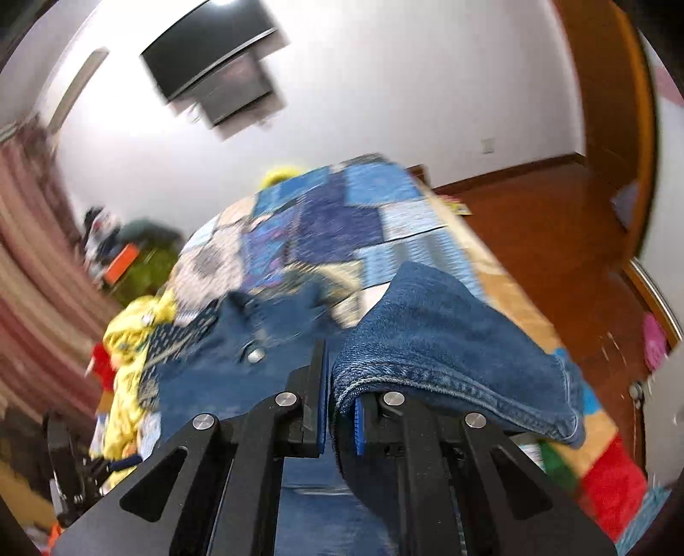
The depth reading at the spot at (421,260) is 0.43 m.
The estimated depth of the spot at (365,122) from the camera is 1.24 m.
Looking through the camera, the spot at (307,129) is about 1.27 m away.
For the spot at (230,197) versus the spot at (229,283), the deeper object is the spot at (230,197).
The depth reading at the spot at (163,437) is 0.35 m.
